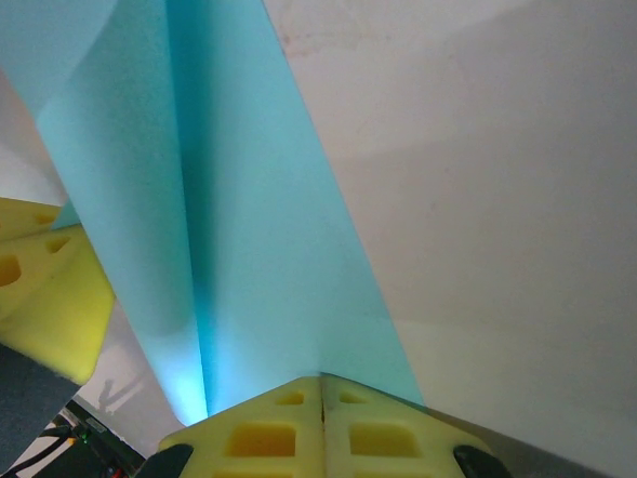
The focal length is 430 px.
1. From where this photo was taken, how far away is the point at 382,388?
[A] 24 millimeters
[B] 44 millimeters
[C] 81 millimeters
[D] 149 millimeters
[C] 81 millimeters
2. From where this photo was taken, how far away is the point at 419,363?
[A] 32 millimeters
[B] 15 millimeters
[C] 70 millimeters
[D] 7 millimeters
[C] 70 millimeters
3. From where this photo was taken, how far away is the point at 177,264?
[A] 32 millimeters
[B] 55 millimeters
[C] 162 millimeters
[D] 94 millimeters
[D] 94 millimeters
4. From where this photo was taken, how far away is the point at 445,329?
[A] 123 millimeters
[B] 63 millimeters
[B] 63 millimeters
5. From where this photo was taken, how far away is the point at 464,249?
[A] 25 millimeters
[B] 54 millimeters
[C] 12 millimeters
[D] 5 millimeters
[B] 54 millimeters
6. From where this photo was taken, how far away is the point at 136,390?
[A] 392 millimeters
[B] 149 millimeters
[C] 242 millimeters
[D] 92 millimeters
[C] 242 millimeters
